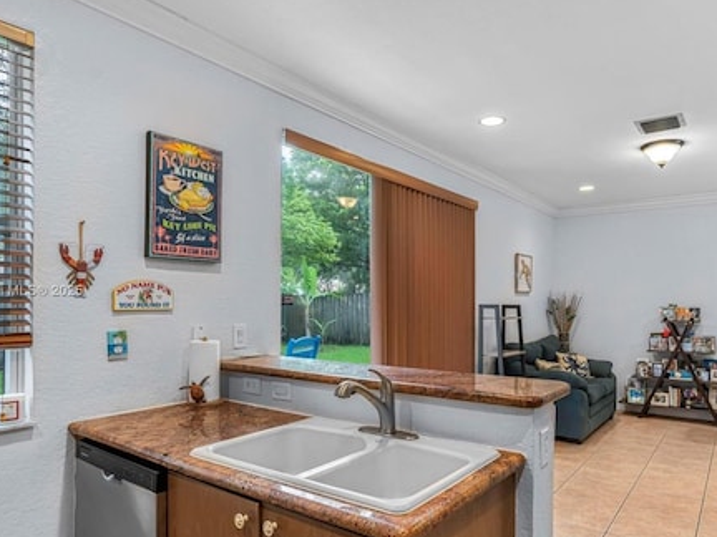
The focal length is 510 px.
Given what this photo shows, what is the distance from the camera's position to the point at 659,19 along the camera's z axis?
2.08 m

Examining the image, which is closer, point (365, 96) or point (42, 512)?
point (42, 512)

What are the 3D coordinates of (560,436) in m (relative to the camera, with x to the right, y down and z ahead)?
(1.90, 1.58, 4.54)

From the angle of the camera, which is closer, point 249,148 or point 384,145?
point 249,148

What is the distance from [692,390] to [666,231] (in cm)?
185

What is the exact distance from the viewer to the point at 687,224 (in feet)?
18.3

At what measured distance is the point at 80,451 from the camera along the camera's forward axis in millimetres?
1888

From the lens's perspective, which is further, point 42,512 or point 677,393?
point 677,393

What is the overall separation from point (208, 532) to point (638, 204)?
6011 mm

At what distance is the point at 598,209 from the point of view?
20.1ft

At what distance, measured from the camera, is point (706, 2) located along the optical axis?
1950 mm

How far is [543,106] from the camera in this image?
3075 mm

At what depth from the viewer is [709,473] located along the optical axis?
3.62 meters

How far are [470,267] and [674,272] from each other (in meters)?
2.97

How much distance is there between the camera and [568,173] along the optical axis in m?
4.61

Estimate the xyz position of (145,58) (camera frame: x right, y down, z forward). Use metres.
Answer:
(-0.87, -0.86, 2.22)

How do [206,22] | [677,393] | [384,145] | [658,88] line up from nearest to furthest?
[206,22]
[658,88]
[384,145]
[677,393]

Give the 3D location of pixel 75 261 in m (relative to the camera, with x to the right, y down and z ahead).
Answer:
(-1.03, -0.02, 1.97)

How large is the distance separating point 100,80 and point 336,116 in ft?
4.44

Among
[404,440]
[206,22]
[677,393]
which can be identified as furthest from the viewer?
[677,393]

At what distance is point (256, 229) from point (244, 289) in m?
0.31

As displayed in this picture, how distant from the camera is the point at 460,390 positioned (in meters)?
1.60

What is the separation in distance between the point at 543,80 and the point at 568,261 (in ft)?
13.6
